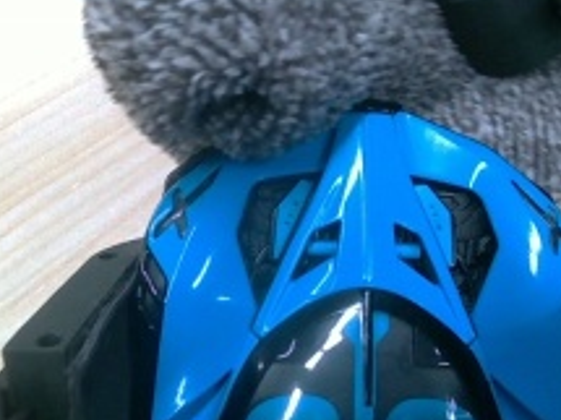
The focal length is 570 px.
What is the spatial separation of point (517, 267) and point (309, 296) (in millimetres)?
27

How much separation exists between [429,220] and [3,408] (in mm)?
56

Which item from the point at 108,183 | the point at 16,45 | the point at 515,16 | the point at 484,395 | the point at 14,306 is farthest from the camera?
the point at 16,45

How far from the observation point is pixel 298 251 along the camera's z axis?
7.2 cm

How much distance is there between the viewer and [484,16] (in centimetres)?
9.7

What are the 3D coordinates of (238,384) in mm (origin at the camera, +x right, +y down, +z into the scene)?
(-5, 21, 68)

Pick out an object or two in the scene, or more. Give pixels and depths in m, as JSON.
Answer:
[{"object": "cloth", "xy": [290, 30], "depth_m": 0.084}, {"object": "black cockpit", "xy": [366, 356], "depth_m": 0.069}]

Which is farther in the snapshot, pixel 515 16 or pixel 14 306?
pixel 14 306

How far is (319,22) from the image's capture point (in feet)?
0.287

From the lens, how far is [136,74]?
8.4 centimetres

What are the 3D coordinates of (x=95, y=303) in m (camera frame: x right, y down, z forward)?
(-0.024, 0.012, 0.074)

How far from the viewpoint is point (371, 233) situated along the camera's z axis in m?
0.072

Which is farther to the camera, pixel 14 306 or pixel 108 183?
pixel 108 183

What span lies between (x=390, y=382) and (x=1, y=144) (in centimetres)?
17.5

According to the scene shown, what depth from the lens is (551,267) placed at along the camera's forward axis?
0.231 feet

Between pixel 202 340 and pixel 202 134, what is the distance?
27 mm

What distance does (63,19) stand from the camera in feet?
0.737

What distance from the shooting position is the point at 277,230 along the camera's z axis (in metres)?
0.074
